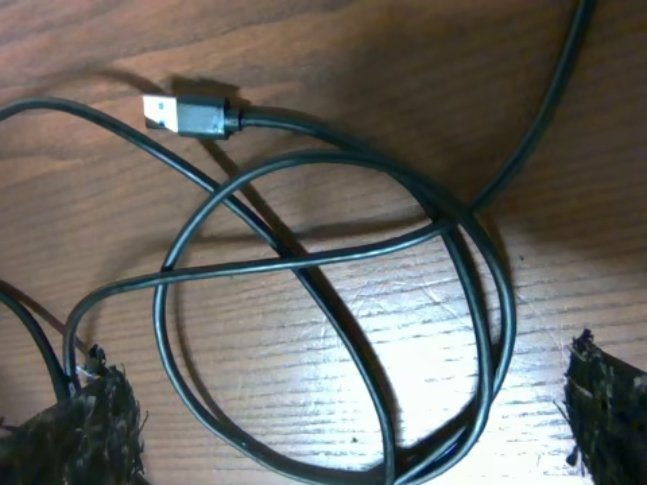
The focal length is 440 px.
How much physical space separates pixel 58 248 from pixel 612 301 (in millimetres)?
216

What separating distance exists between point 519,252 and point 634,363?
0.048 metres

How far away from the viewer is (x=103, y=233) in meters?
0.187

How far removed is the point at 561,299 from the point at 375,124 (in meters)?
0.081

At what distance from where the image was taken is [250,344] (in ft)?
0.565

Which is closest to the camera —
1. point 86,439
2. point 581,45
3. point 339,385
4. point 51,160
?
point 86,439

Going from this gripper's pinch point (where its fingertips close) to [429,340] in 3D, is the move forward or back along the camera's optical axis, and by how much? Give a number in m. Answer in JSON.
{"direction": "forward", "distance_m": 0.054}

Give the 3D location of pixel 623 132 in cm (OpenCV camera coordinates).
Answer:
(8.7, -3.2, 12.2)

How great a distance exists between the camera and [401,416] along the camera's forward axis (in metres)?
0.156

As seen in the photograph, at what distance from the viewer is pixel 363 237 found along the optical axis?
0.151 metres

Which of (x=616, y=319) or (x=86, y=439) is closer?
(x=86, y=439)

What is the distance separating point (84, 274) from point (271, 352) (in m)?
0.092

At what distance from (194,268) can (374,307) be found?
6.6 centimetres

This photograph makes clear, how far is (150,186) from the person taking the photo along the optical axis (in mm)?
176

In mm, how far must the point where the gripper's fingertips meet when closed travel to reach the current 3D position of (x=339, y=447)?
84

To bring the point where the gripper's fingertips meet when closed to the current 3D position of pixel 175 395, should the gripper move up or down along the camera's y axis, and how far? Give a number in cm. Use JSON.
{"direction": "down", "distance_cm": 3.1}

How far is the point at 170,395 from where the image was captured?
189mm

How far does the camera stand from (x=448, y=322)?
0.480 feet

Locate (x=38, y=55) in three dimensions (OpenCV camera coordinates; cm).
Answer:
(-11.8, -7.8, 18.4)

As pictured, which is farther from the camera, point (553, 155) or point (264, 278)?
point (264, 278)

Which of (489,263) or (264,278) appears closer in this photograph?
(489,263)

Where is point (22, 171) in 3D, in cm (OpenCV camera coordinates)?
(-13.3, -3.1, 19.6)

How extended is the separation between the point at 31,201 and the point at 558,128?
0.695 feet

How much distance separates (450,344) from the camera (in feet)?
0.483

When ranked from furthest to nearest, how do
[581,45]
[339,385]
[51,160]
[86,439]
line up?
[51,160], [339,385], [581,45], [86,439]

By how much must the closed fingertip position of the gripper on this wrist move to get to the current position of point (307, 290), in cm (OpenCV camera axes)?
(-0.9, -1.7, 6.3)

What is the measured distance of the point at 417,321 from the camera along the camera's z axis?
150mm
